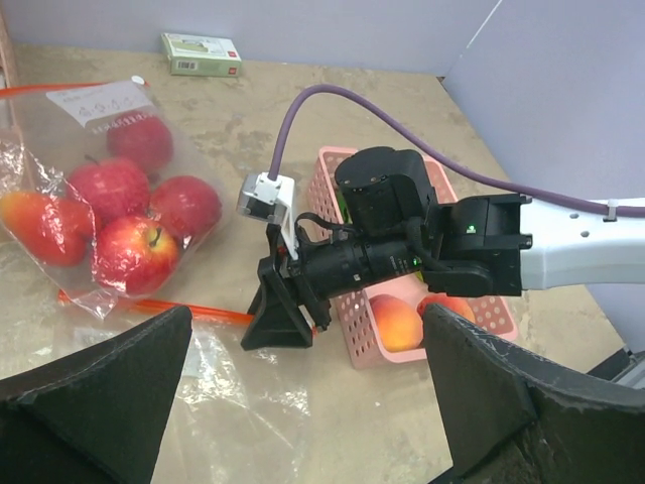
Input: How far back from the lens is the point at (355, 209)? A rough figure will do.
Output: about 32 centimeters
Input: checking depth order, the point at (608, 90) or the point at (252, 323) nearer the camera?
Output: the point at (252, 323)
Input: i need the depth for the point at (550, 163)
A rough figure will do.
Output: about 79 centimeters
Input: I'd like to know which is nearer the camera: the point at (372, 405) or the point at (517, 133).
Output: the point at (372, 405)
Input: What distance is there between the point at (355, 209) and the point at (517, 133)? A rough figure will do.
Output: about 69 centimeters
Input: Estimate the camera's range to the point at (320, 362). A rough figure will do.
Output: about 46 centimeters
